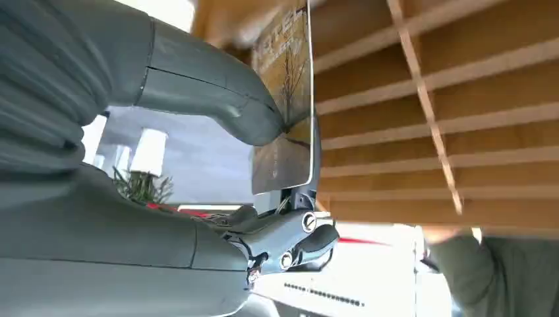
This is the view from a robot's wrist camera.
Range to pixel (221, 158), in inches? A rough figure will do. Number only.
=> 139
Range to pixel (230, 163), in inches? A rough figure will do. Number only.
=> 144
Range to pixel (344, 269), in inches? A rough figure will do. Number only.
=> 214
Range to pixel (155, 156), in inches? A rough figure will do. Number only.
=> 109
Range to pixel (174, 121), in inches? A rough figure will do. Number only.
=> 99
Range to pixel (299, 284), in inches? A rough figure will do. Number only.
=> 235
